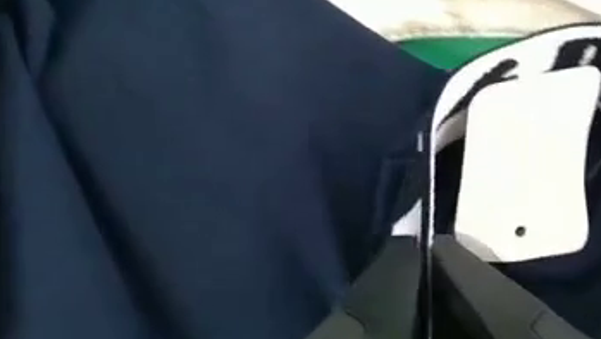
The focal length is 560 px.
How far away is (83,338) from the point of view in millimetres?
111

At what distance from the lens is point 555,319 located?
0.07 meters

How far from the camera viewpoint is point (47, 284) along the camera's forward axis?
0.11 meters

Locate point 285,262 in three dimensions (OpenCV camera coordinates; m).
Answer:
(-0.003, 0.021, 0.129)

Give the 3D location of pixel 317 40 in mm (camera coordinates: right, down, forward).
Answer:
(5, -33, 141)

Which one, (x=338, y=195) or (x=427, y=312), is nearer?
(x=427, y=312)

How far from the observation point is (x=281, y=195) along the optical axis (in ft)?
0.43

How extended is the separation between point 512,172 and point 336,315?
7.3cm

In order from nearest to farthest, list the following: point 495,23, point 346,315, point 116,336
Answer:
point 346,315
point 116,336
point 495,23

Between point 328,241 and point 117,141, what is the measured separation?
0.171ft

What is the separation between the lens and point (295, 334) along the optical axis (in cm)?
12.5

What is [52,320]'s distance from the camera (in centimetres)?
11.0

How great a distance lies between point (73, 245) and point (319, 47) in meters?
0.07

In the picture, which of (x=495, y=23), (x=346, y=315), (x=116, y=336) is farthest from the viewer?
(x=495, y=23)

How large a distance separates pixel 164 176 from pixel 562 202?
0.09 meters

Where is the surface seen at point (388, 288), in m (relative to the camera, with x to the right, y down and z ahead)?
(0.013, 0.017, 0.079)

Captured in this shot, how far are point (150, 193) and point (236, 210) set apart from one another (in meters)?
0.02

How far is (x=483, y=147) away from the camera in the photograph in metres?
0.12

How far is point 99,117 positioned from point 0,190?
2.4cm

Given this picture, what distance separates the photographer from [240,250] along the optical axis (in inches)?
5.00

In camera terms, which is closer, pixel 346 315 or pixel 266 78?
pixel 346 315

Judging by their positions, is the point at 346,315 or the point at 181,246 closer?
the point at 346,315

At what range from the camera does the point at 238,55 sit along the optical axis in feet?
0.45
